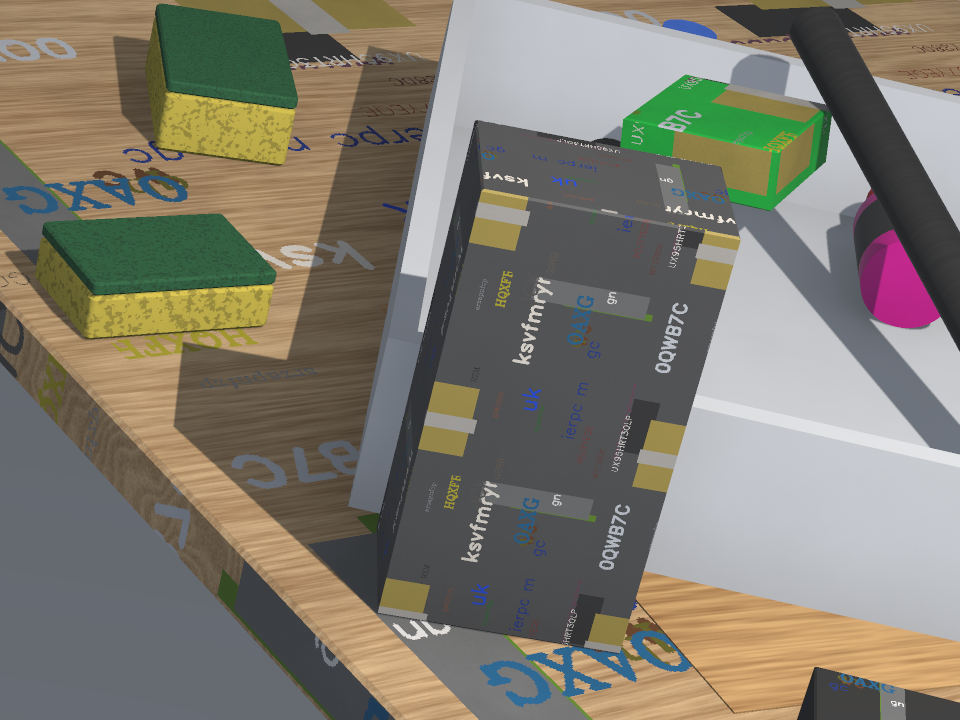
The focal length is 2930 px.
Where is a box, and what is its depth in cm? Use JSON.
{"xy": [552, 386], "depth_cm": 102.6}
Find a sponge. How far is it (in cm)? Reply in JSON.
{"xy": [220, 85], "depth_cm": 136.9}
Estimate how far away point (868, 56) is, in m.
1.711
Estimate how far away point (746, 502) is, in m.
1.119
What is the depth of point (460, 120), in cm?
147.5
